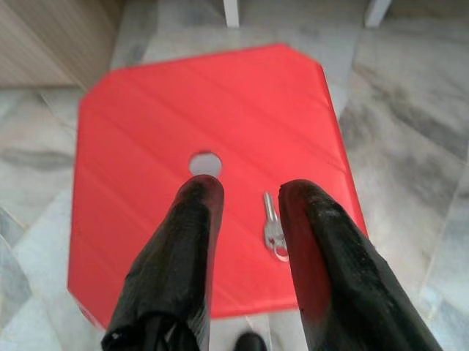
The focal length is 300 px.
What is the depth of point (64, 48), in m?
0.689
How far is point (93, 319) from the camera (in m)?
0.253
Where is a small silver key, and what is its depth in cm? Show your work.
Location: (274, 238)
Opposite edges: (263, 194), (279, 260)
Size in pixels = √((279 − 263)² + (260 − 194)²) = 68 px
Actual size ≈ 5.8 cm
Depth = focal length × actual size / size in pixels = 300 × 5.8 / 68 = 25.6 cm
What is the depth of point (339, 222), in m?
0.067
